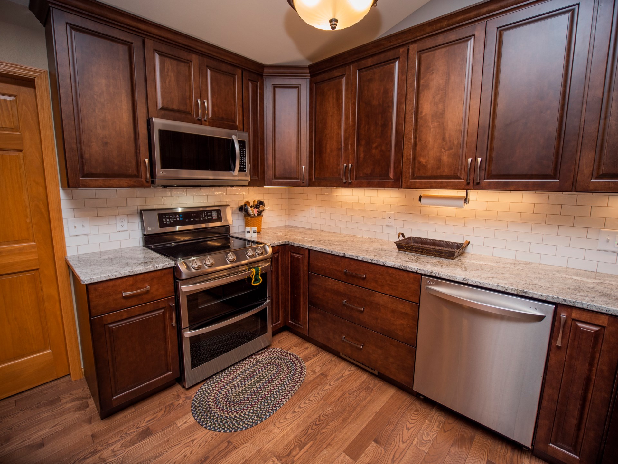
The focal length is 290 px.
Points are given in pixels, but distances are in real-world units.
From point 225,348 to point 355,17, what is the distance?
2189 mm

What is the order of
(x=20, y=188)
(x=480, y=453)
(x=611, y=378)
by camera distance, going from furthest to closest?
(x=20, y=188) → (x=480, y=453) → (x=611, y=378)

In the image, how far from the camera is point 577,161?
1.49 meters

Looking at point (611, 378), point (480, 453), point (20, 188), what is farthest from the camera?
point (20, 188)

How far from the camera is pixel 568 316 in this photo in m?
1.35

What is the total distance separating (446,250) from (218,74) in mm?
2139

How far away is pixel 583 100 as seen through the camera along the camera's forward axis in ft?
4.75

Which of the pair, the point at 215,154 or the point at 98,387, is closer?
the point at 98,387

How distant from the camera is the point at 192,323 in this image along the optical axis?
197 cm

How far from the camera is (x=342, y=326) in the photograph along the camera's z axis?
7.54 ft

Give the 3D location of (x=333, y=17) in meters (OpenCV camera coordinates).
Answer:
(0.11, -0.94, 1.29)

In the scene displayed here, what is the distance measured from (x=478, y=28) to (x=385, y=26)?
612 mm

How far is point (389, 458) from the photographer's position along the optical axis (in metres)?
1.56

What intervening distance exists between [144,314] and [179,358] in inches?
16.8

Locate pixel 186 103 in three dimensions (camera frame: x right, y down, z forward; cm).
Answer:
(-88, -93, 211)

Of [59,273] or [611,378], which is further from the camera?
[59,273]

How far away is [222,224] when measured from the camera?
107 inches

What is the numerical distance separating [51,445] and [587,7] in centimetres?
356

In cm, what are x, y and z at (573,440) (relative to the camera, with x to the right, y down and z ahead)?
(127, 100, 140)

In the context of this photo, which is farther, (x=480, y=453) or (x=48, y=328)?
(x=48, y=328)

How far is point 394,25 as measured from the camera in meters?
2.05

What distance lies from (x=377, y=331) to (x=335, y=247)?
68 centimetres

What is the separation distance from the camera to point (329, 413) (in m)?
1.86
